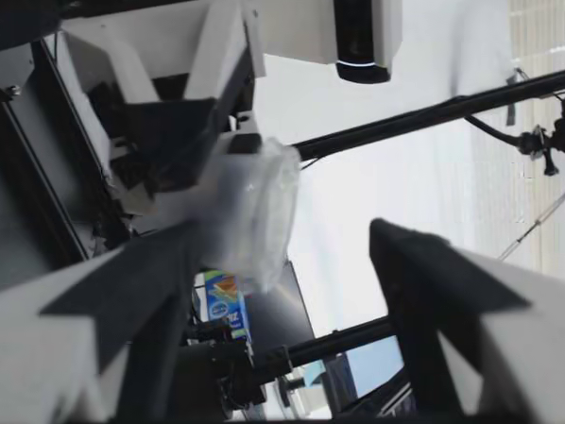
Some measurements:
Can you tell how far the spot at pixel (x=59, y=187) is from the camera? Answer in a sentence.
It's roughly 61.8 cm from the lens.

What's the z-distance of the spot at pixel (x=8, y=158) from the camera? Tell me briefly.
Roughly 51.9 cm.

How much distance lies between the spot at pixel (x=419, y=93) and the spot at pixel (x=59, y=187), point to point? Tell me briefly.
71.3 cm or so.

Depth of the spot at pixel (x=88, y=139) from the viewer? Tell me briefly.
Close to 72.8 cm.

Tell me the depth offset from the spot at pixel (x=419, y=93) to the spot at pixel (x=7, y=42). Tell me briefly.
-61.5 cm, approximately.

